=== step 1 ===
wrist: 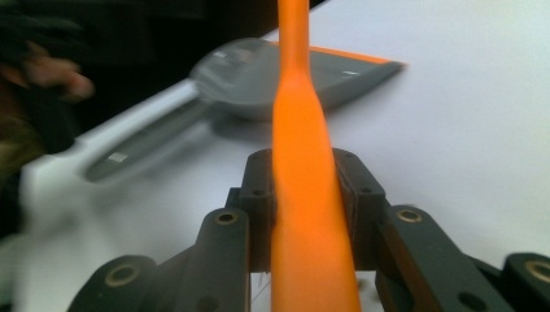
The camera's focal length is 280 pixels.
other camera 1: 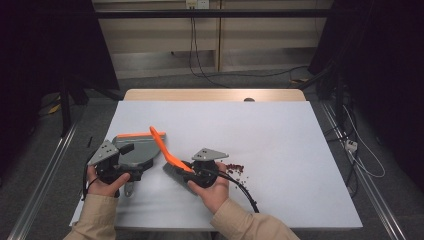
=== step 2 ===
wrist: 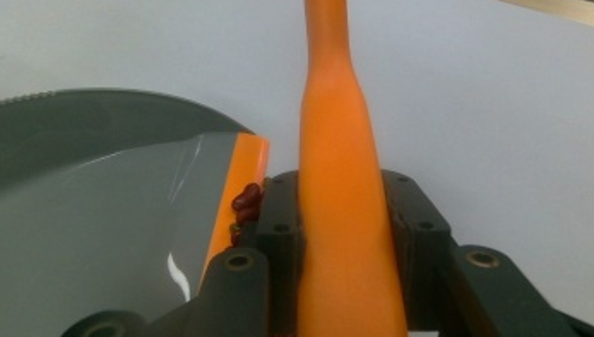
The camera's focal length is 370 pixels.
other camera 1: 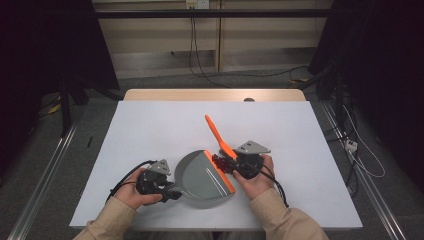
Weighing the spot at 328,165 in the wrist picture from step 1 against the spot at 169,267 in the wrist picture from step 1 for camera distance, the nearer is the spot at 169,267 in the wrist picture from step 1.
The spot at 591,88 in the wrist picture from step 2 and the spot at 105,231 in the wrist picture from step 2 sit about 29.0 cm from each other.
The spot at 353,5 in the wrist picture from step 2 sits 30.5 cm from the camera.
